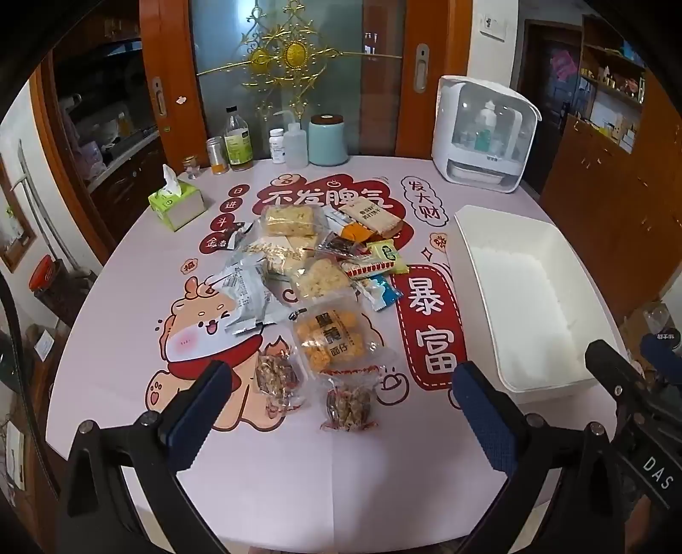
> which is nearer, the spot at pixel [333, 315] or the spot at pixel [268, 156]
A) the spot at pixel [333, 315] B) the spot at pixel [268, 156]
A
> Tell me: the spot at pixel [415, 414] or the spot at pixel [172, 315], which is nearer the camera?
A) the spot at pixel [415, 414] B) the spot at pixel [172, 315]
A
> What's the distance from my viewpoint to the spot at pixel [382, 293]?
A) 0.355 meters B) 0.173 meters
A
> Give me the depth of the spot at pixel [285, 467].
A) 0.164 meters B) 0.232 meters C) 0.116 meters D) 0.329 meters
B
